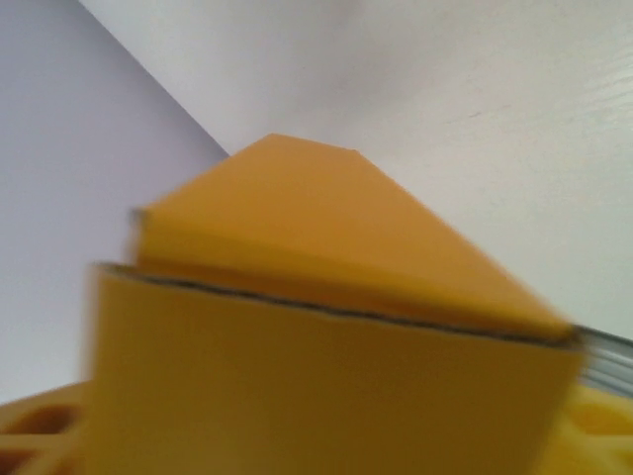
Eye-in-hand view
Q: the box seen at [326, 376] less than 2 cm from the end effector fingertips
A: no
